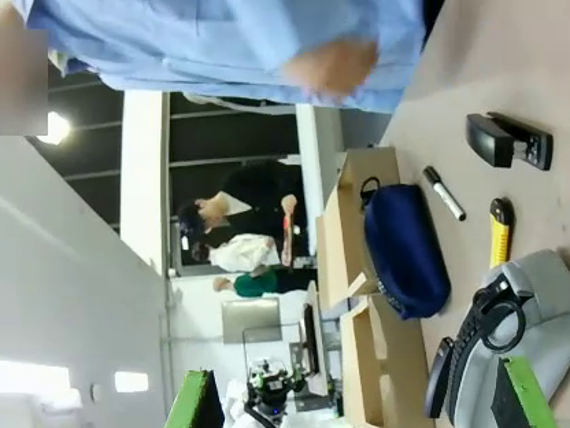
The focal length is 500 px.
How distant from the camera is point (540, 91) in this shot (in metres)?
0.394

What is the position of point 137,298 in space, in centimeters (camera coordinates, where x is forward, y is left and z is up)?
(495.6, 153.2, -85.0)

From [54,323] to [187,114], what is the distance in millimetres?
3180

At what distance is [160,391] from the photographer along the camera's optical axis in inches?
209.79

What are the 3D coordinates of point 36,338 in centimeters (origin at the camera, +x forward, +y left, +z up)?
(271.7, 152.9, -72.4)

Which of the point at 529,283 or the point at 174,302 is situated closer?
the point at 529,283

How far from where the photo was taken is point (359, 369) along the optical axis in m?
0.945

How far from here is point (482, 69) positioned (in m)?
0.499

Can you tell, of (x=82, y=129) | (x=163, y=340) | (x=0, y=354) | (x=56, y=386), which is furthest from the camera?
(x=163, y=340)

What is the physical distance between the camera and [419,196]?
0.747m

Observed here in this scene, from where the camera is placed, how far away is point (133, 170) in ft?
18.041

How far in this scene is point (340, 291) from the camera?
1.032 metres

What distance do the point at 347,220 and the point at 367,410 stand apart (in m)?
0.381

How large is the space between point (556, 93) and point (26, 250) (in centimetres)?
297.0

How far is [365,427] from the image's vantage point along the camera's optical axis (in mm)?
905

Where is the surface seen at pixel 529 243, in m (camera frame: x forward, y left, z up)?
(0.436, -0.233, -0.026)

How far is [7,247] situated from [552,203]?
2783mm

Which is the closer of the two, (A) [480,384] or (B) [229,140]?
(A) [480,384]

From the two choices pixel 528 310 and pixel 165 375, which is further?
pixel 165 375

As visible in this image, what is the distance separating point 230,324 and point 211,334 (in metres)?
0.314

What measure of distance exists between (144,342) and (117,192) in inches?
66.93

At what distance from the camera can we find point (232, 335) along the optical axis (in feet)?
18.978

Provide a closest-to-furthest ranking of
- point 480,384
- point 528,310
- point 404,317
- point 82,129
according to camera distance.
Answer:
point 528,310
point 480,384
point 404,317
point 82,129
